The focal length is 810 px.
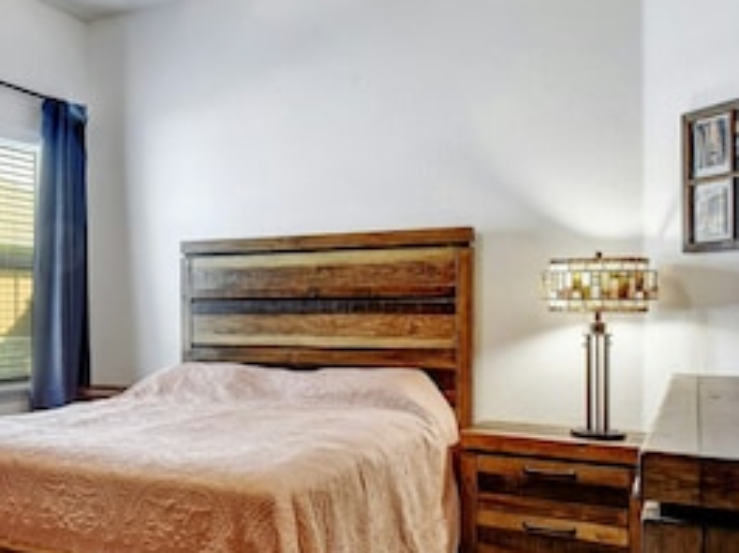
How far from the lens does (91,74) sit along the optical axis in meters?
4.98

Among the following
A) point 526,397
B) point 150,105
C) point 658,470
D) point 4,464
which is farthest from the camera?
point 150,105

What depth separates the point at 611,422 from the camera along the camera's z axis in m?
3.86

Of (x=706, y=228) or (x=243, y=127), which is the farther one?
(x=243, y=127)

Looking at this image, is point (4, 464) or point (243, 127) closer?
point (4, 464)

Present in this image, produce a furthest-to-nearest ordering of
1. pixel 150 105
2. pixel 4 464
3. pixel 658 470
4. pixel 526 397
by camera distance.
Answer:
pixel 150 105 > pixel 526 397 > pixel 4 464 > pixel 658 470

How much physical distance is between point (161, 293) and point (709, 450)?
3969 mm

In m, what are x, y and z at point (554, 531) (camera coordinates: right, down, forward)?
(0.69, 1.01, 3.41)

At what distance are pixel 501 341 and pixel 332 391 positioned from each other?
0.86m

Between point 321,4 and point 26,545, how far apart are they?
3249mm

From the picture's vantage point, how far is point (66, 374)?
4373mm

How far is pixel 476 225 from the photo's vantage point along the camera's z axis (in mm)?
4130

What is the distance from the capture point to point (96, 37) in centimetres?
497

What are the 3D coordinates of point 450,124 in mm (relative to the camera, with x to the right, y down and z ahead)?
(363, -749, 4204)

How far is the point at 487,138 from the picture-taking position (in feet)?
13.6

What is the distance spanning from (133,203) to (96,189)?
280 millimetres

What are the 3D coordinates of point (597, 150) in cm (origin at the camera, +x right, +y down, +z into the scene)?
(97, -56, 395)

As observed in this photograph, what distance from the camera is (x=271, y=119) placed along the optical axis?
4554 millimetres

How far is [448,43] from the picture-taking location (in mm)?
4223

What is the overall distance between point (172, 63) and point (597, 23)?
2332 mm

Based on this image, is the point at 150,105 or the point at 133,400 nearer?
the point at 133,400

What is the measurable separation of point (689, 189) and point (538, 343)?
91 centimetres

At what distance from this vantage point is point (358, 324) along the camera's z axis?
13.7ft
